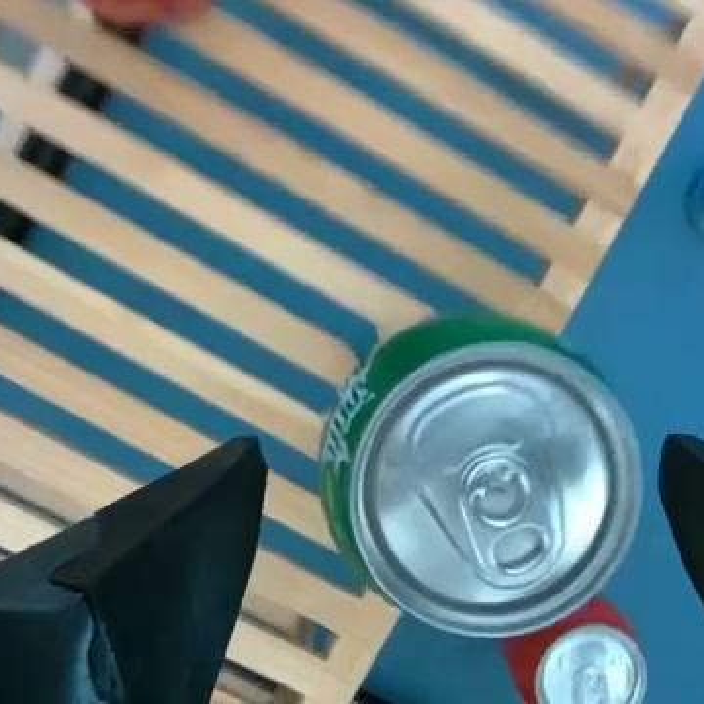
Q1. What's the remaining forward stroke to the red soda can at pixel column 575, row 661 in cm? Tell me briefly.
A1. 13.0 cm from the fingertips.

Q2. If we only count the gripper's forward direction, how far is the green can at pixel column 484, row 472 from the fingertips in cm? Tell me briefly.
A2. 2.1 cm forward.

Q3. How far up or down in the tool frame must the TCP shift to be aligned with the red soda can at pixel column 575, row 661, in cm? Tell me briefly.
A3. It's 17.7 cm down.

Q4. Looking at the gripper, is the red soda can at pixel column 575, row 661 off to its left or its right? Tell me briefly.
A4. Right, as far as I can tell.

